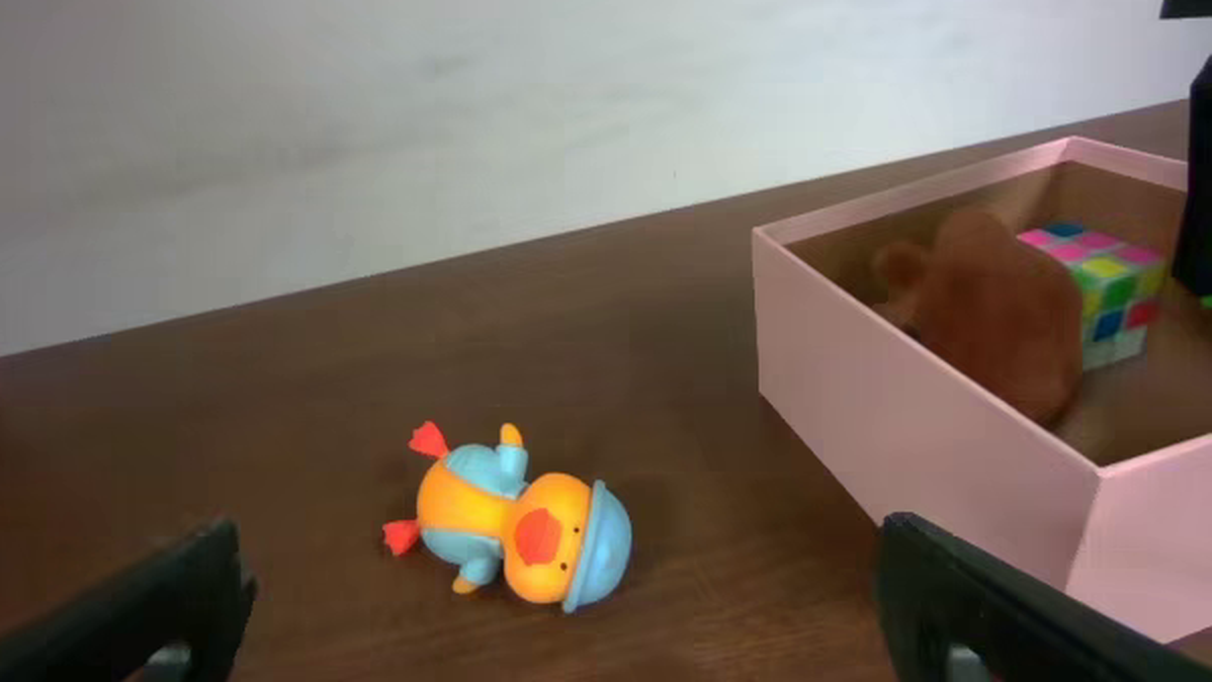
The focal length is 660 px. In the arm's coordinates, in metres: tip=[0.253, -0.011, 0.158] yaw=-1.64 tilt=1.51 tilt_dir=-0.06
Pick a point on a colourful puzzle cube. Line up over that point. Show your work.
Colourful puzzle cube: at (1119, 270)
Where the gripper would land: below the image
Error right in the image ≈ 0.247 m
Error up in the image ≈ 0.212 m
Image right, in the arm's axes = (cos(yaw), sin(yaw)) = (cos(-1.64), sin(-1.64)) = (-0.069, -0.998)
Image up, in the arm's axes = (-sin(yaw), cos(yaw)) = (0.998, -0.069)
Move = error right × image right + error up × image up = 0.247 × (-0.069, -0.998) + 0.212 × (0.998, -0.069) = (0.195, -0.261) m
Target = tip + move = (0.253, -0.011) + (0.195, -0.261) = (0.448, -0.272) m
Distance to move = √(0.195² + (-0.261)²) = 0.326 m
Lined up before the move (within 0.02 m)? 0.326 ≥ 0.02, so no
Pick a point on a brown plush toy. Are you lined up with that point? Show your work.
Brown plush toy: at (984, 298)
Where the gripper would land: below the image
Error right in the image ≈ 0.167 m
Error up in the image ≈ 0.181 m
Image right, in the arm's axes = (cos(yaw), sin(yaw)) = (cos(-1.64), sin(-1.64)) = (-0.069, -0.998)
Image up, in the arm's axes = (-sin(yaw), cos(yaw)) = (0.998, -0.069)
Move = error right × image right + error up × image up = 0.167 × (-0.069, -0.998) + 0.181 × (0.998, -0.069) = (0.169, -0.179) m
Target = tip + move = (0.253, -0.011) + (0.169, -0.179) = (0.422, -0.190) m
Distance to move = √(0.169² + (-0.179)²) = 0.246 m
Lined up (within 0.02 m)? 0.246 ≥ 0.02, so no
